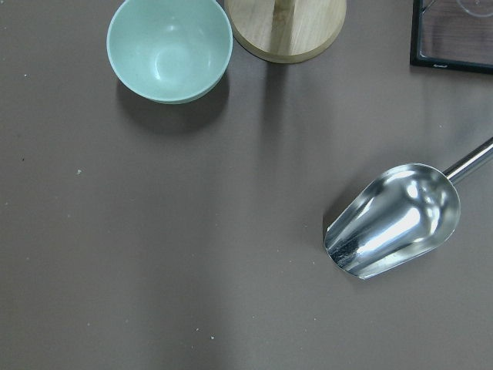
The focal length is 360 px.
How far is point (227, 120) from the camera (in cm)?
43.1
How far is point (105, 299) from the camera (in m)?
0.406
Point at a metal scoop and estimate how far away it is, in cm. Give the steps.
Location: (406, 212)
Edges: (397, 166), (434, 248)
Apparent span = √((434 - 397)² + (248 - 166)²) = 90 px
Real span ≈ 9.6 cm
Distance from the camera = focal length × real span / apparent span = 360 × 9.6 / 90 = 38.4 cm
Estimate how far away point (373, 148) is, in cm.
42.9
